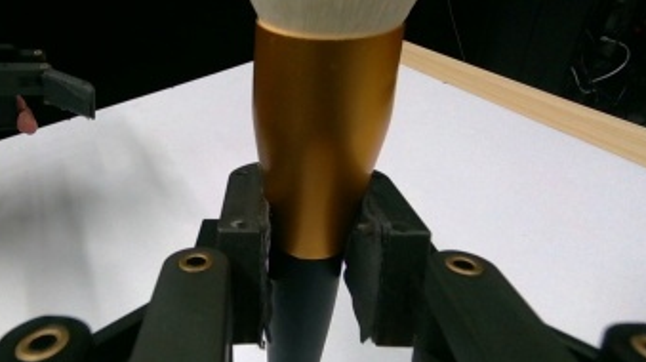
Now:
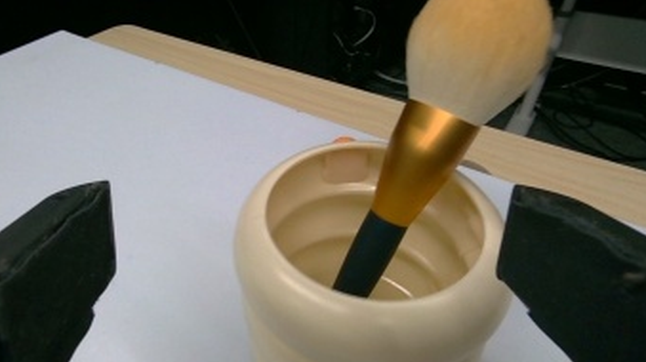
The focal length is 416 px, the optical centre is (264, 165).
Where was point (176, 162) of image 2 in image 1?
[505, 205]
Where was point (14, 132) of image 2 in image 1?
hidden
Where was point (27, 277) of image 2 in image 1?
on the gripper
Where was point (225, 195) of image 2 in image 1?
[586, 262]
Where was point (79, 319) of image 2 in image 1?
on the gripper
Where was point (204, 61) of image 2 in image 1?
[490, 88]
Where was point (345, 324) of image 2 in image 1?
out of view
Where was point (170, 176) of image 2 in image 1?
[503, 220]
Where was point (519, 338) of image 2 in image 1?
out of view
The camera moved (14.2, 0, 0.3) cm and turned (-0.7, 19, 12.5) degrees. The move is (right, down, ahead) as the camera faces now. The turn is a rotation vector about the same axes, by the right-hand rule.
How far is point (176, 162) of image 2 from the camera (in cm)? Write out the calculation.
Same point in image 1: (505, 205)
Lens distortion: small
Without the rotation = (505, 205) rotated by (0.7, -19, -12.5) degrees = (348, 163)
Shift in x = 348 - 176 = 172 px
Pixels from centre = 348 - 264 = 84 px
Depth = (focal length · move right - pixels from centre · move ahead) / shift = (416 · 14.2 - 84 · 0.3) / 172 = (5907.2 - 25.2) / 172 = 5882 / 172 = 34.2 cm
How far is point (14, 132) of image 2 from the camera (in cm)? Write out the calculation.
Same point in image 1: hidden, so can't triangulate
Estimated depth ≈ 38.9 cm
